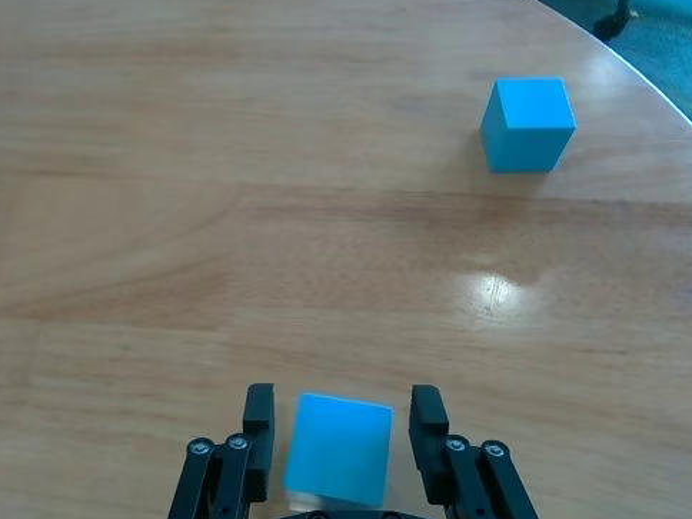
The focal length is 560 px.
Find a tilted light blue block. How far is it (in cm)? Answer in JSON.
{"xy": [339, 451], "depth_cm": 17.2}
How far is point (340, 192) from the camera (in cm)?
26.1
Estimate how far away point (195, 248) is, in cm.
24.8
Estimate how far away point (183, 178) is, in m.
0.267
